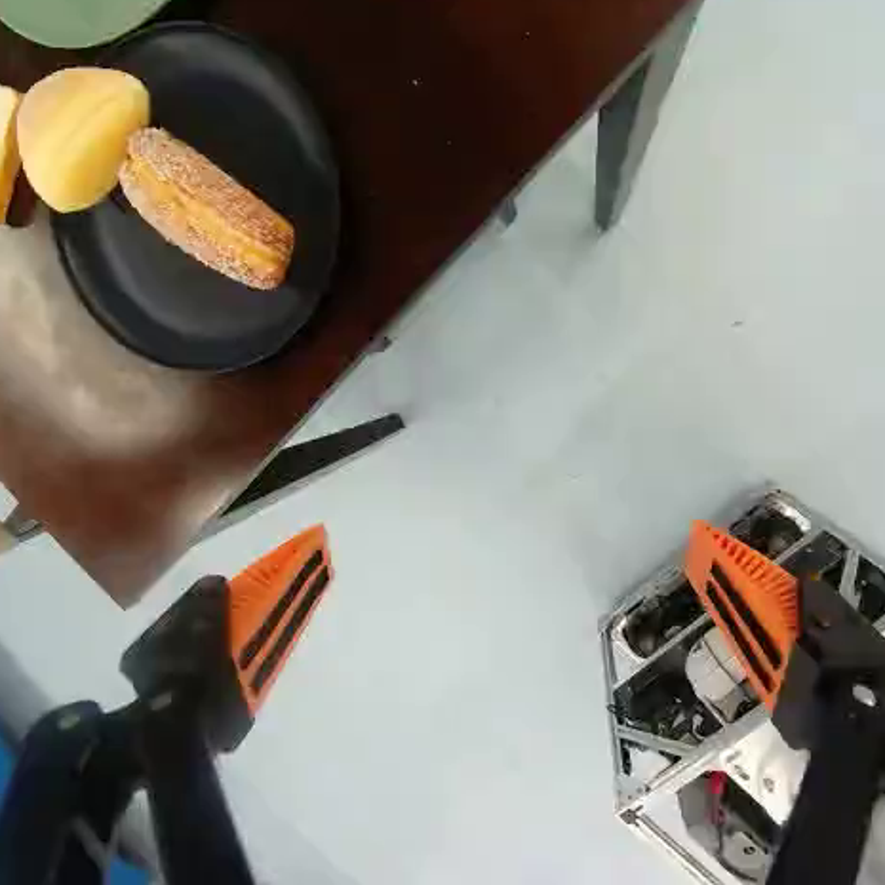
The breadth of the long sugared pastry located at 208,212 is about 6 cm.
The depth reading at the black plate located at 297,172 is 34 cm.
